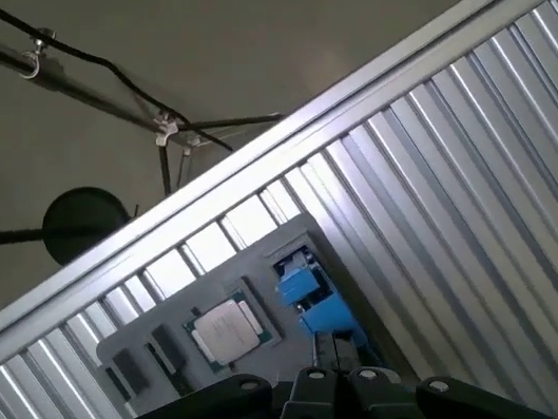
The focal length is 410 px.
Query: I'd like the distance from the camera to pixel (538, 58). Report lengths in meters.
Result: 0.322 m.
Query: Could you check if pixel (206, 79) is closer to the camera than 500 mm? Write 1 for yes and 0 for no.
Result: 0
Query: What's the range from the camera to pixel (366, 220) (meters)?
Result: 0.331 m.
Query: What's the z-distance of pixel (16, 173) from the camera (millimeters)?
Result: 1219 mm.
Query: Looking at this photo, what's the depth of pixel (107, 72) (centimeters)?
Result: 119.7 cm.
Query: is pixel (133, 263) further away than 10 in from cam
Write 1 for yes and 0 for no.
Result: 1
